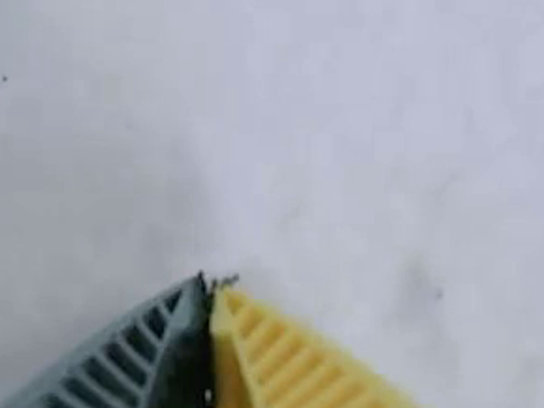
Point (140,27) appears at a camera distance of 167 millimeters.
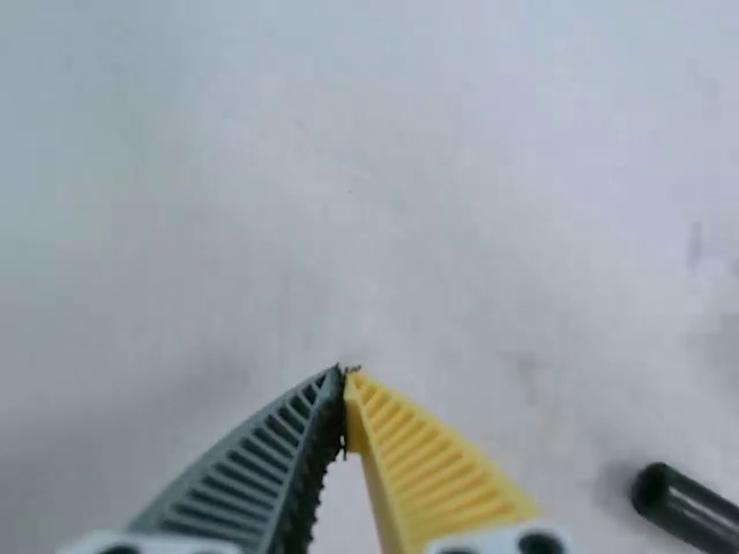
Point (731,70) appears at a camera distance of 228 millimeters.
